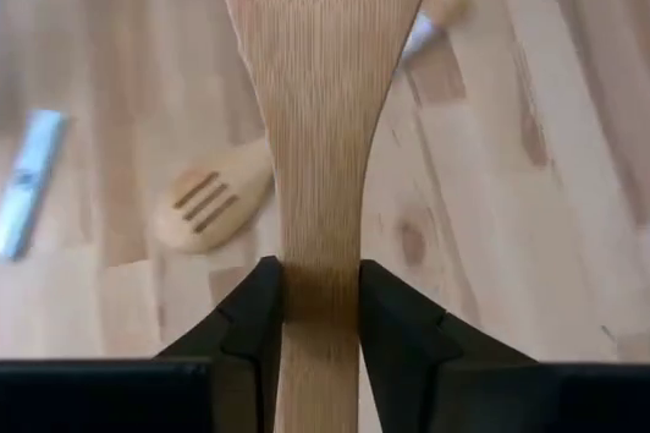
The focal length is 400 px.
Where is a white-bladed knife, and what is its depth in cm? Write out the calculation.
Pixel: (22, 181)
Opposite edges: (3, 260), (51, 111)
Span in the image = √((51 − 3)² + (260 − 111)²) = 157 px
True span ≈ 12.5 cm
Distance = focal length × true span ÷ span in the image = 400 × 12.5 ÷ 157 = 31.8 cm
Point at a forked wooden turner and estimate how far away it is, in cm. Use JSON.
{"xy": [205, 213], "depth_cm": 29.6}
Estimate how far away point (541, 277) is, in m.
0.276
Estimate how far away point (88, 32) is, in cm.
33.8
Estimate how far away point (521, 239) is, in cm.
28.1
